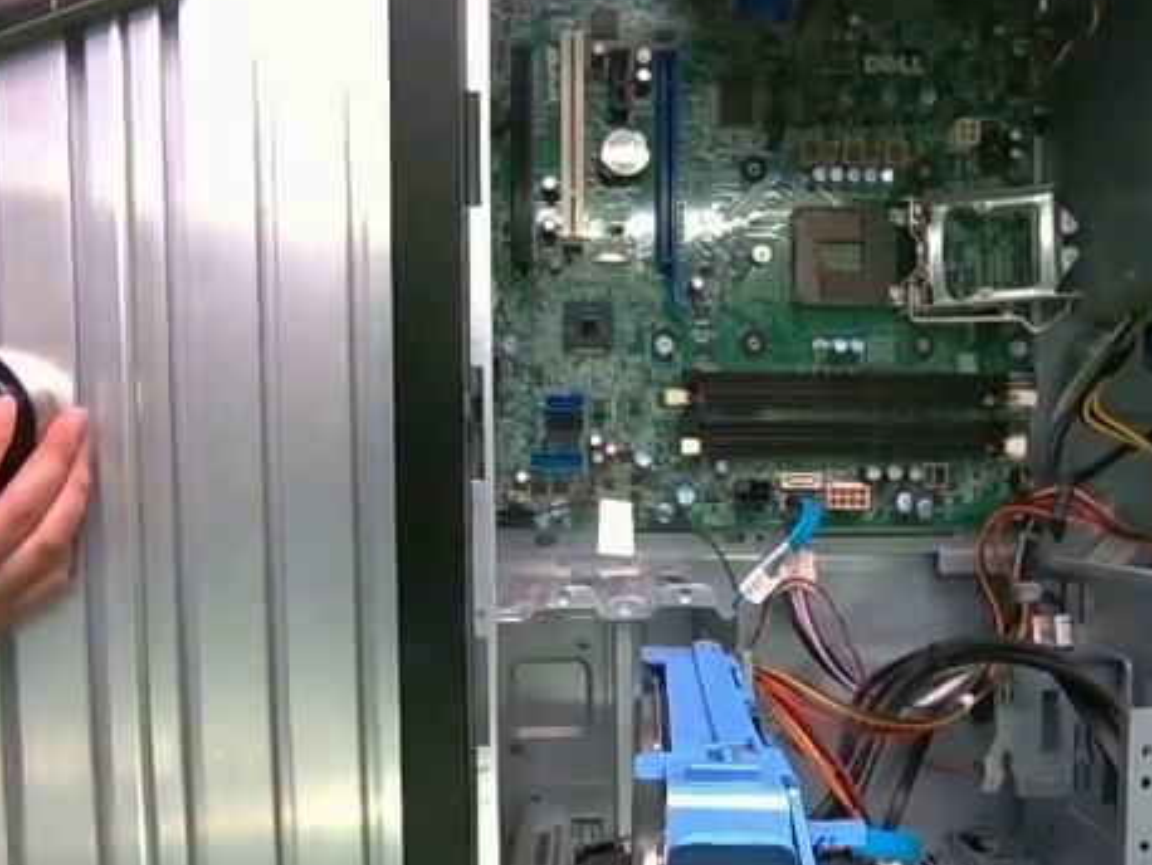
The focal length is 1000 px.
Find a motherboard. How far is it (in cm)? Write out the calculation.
Position in the image: (720, 159)
Edge pixels: (765, 1), (765, 526)
Apparent size = 526 - 1 = 525 px
True size ≈ 22.6 cm
Distance = focal length · true size / apparent size = 1000 · 22.6 / 525 = 43.0 cm
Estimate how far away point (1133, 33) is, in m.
0.37
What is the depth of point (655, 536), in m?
0.44
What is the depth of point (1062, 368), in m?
0.45
